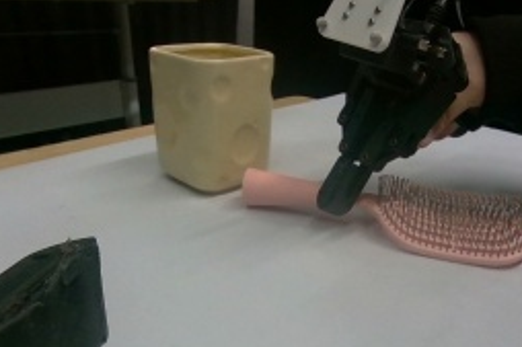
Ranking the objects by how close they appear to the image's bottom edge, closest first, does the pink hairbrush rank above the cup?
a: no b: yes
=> b
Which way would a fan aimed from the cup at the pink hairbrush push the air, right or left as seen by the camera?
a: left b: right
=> b
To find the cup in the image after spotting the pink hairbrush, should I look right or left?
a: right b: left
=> b
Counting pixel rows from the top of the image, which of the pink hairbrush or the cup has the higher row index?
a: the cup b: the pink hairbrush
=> b
